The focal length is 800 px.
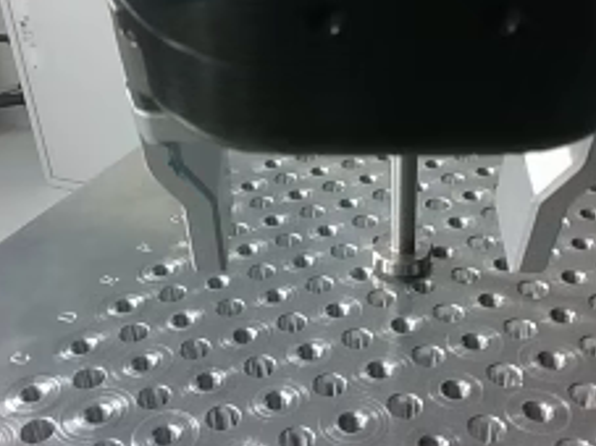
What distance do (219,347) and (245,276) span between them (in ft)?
0.113

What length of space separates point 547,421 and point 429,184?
12.3cm

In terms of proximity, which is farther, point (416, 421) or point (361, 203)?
point (361, 203)

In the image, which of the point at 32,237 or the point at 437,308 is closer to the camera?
the point at 437,308

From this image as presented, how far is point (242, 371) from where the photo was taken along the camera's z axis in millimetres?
213

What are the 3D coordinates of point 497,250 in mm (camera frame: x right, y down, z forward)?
(64, 9, 257)

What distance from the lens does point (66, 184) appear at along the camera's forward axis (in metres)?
1.760

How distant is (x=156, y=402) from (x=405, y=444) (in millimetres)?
64

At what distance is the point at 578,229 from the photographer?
10.41 inches

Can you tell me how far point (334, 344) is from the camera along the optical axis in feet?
0.723

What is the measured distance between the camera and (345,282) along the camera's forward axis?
24.6 centimetres

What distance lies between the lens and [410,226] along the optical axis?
0.244m

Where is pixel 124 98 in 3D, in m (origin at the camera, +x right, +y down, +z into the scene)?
(-0.341, -0.246, 1.571)

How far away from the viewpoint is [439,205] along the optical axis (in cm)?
28.3

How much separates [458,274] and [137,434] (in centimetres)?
10.8

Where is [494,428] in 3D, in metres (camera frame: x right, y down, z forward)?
(0.047, 0.049, 0.191)

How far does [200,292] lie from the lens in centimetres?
24.5

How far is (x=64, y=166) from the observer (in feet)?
5.687

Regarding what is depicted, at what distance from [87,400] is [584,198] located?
0.596ft

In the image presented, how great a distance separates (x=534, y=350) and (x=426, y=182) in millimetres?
100

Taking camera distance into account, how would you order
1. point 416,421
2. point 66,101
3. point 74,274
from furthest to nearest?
point 66,101 > point 74,274 > point 416,421

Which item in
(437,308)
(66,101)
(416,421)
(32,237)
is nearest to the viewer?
(416,421)

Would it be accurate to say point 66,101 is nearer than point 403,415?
No
